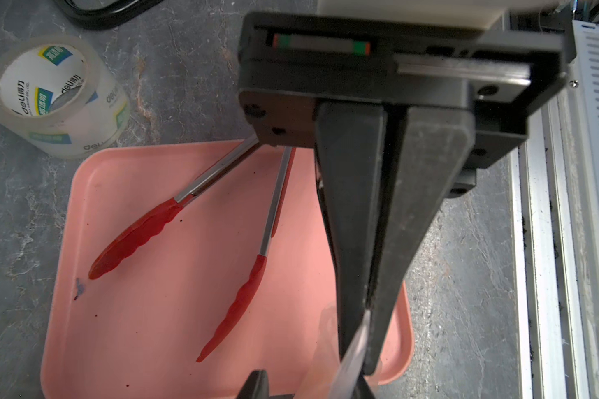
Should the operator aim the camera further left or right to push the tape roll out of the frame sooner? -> right
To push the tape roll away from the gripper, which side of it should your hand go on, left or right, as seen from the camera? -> right
